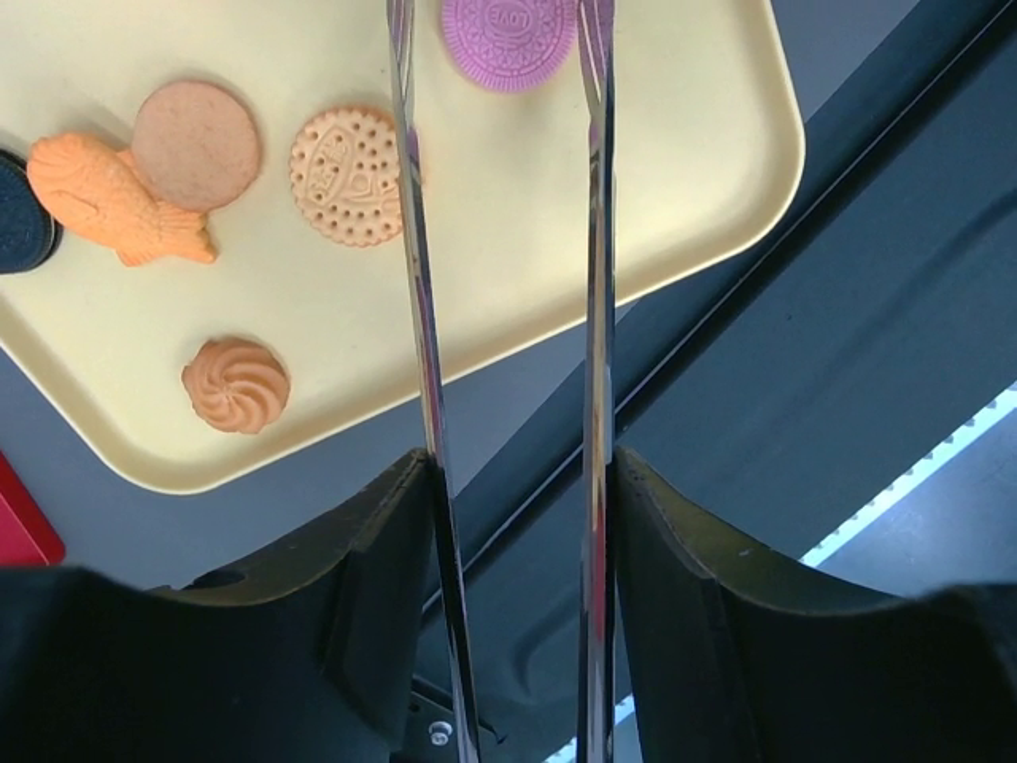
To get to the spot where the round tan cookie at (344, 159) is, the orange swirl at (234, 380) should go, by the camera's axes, 53 millimeters right, 77 millimeters up and 32 millimeters back.
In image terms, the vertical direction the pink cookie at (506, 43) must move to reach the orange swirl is down.
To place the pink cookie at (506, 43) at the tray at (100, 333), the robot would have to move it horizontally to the left in the image.
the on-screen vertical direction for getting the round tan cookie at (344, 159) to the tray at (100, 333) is down
